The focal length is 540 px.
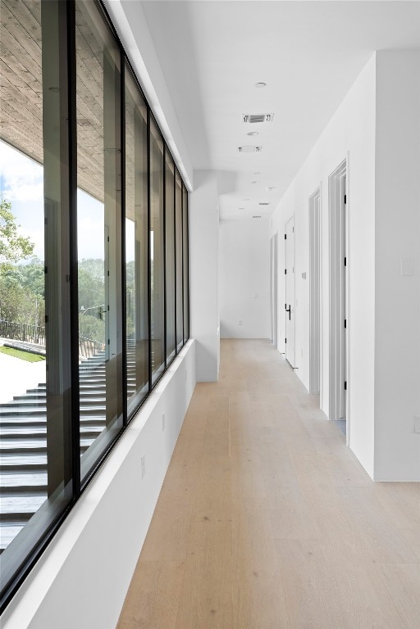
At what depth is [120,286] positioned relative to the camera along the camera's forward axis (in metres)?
2.59

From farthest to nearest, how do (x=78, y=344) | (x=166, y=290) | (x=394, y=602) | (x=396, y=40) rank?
(x=166, y=290) > (x=396, y=40) > (x=394, y=602) > (x=78, y=344)

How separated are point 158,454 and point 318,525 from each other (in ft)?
3.39

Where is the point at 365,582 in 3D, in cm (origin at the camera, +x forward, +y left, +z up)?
(231, -67, -116)

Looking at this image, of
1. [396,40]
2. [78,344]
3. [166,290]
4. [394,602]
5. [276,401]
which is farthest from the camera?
[276,401]

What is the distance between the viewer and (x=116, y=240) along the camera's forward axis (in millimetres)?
2516

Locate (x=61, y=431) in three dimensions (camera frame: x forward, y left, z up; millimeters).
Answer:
(1636, 452, -357)

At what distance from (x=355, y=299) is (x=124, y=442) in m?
2.23

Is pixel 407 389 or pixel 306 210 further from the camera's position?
pixel 306 210

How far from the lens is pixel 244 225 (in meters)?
12.3

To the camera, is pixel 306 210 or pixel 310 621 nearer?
pixel 310 621

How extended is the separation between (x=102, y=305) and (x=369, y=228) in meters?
2.08

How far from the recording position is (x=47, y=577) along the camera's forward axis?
1275 millimetres

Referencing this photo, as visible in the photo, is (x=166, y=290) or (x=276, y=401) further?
(x=276, y=401)

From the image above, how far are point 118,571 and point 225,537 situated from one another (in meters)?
0.81

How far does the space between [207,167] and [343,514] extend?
500 centimetres

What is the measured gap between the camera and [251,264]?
12406mm

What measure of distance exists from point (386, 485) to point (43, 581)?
8.95ft

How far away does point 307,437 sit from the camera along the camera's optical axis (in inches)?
178

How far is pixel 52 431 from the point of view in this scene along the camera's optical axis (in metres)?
1.53

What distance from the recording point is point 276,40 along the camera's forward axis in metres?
3.27

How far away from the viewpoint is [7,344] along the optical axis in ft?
3.85

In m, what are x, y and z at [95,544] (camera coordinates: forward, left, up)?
(1.71, 0.37, -0.73)
